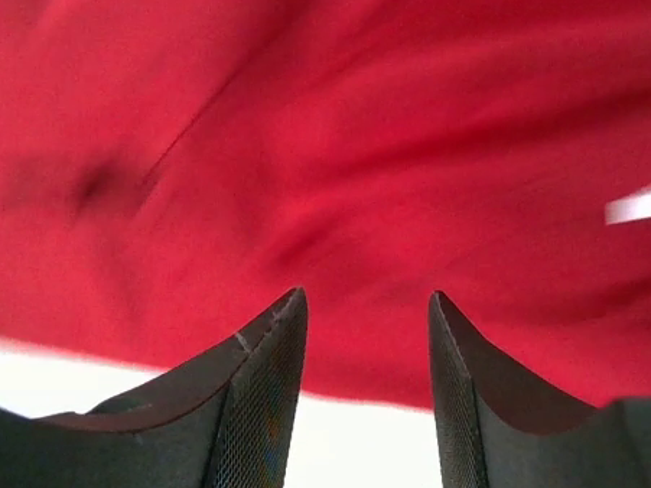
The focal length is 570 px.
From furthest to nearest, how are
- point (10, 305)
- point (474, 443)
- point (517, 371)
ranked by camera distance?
point (10, 305)
point (517, 371)
point (474, 443)

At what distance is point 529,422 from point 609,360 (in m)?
0.18

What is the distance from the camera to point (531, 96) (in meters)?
0.19

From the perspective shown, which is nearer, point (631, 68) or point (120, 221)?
point (631, 68)

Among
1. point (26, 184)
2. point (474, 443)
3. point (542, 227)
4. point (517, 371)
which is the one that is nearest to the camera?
point (474, 443)

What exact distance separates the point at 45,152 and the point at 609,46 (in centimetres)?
24.4

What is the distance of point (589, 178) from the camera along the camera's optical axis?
0.20 m

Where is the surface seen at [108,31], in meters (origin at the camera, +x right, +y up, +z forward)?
(-0.087, 0.086, 0.235)

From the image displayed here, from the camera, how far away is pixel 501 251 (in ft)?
0.72

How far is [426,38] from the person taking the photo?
0.19 meters

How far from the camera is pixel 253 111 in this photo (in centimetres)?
22.5

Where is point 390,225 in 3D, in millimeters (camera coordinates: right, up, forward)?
(26, 7, 225)

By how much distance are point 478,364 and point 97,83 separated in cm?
21.5

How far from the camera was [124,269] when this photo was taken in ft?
0.96

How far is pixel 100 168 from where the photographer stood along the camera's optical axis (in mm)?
265

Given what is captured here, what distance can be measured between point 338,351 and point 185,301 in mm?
82

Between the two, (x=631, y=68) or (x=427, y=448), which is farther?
(x=427, y=448)

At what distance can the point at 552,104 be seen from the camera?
19.0 centimetres

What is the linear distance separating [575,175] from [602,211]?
0.71 inches

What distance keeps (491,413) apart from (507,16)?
15.3cm

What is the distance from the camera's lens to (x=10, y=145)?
28.1cm

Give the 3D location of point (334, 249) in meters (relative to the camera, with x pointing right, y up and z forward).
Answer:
(0.004, -0.002, 0.239)
